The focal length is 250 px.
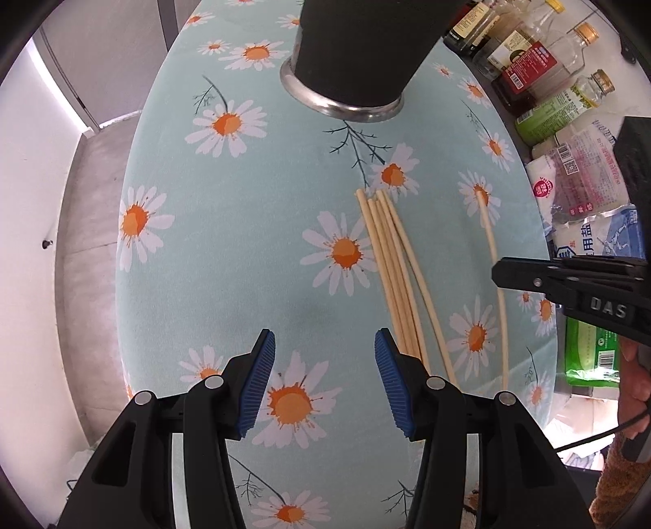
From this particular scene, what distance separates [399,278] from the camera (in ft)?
0.55

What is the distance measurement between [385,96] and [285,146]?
96 millimetres

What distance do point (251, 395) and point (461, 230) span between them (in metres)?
0.20

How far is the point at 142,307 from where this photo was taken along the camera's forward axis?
128mm

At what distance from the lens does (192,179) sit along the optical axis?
0.15 m

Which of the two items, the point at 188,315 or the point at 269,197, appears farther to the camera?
the point at 269,197

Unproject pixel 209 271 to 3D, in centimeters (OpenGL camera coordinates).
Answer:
(-7.2, 0.0, -14.2)

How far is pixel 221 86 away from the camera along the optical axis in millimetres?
160

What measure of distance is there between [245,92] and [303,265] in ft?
0.52

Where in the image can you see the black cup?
(358, 49)

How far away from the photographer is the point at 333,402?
5.79 inches

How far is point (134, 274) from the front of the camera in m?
0.13

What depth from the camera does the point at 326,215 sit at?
6.44 inches

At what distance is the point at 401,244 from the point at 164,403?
0.550ft

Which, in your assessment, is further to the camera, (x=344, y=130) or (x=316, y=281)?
(x=344, y=130)

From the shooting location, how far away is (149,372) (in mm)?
122

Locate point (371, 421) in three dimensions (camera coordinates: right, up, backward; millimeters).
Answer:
(30, -103, -150)

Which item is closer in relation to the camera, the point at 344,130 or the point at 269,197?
the point at 269,197
